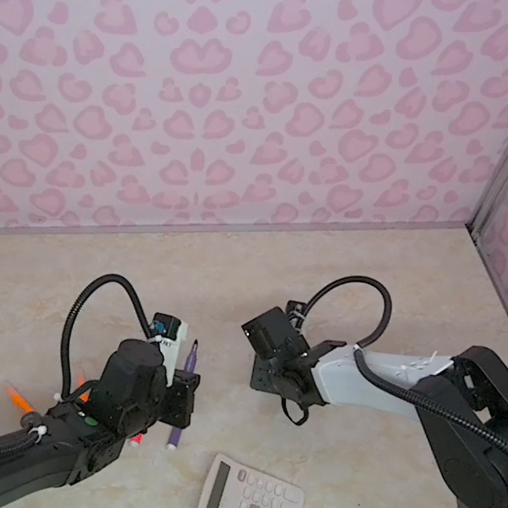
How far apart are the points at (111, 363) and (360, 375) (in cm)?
27.9
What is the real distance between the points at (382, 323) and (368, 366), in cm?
13.4
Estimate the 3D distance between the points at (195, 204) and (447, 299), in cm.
52.4
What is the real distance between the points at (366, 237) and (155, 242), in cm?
43.9
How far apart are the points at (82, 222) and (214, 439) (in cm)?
56.1
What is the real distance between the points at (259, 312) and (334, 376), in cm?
40.8
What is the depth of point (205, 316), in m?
1.09
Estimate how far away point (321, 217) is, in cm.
125.5
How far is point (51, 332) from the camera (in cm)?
107.3
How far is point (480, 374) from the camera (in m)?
0.57
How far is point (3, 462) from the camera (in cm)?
53.1
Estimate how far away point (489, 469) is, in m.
0.51
